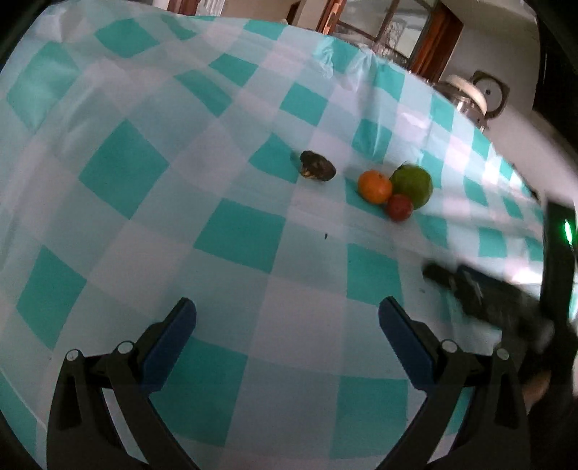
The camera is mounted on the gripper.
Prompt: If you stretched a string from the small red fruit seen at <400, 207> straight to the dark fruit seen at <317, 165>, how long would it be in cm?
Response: 10.5

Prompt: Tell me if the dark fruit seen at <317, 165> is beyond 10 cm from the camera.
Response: Yes

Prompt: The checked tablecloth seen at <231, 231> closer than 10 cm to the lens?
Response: No

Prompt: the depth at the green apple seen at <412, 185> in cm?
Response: 23.5

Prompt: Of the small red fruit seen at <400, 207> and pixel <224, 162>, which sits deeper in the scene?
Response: small red fruit seen at <400, 207>

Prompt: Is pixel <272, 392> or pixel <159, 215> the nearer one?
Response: pixel <272, 392>

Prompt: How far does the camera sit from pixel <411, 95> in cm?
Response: 25.6

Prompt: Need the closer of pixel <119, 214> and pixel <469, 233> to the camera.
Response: pixel <119, 214>

